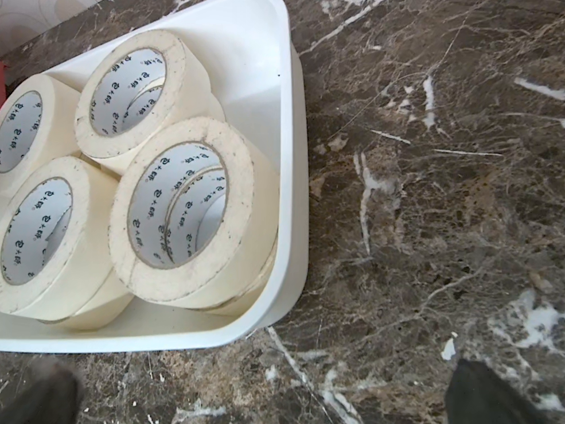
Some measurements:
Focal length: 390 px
### After going 100 millimetres forward, am I still short of the tape seen at (49, 265)? True or false?
true

### what's the side-to-side gap from the fingers to the roll seen at (114, 119)
Best guess: 137 millimetres to the left.

### How far apart sideways are the gripper tips and the tape seen at (49, 265), and in what direction?
157 millimetres to the left, roughly.

### How far forward, along the gripper's axis, is the roll seen at (114, 119) from the tips of the jaws?
Around 256 millimetres to go.

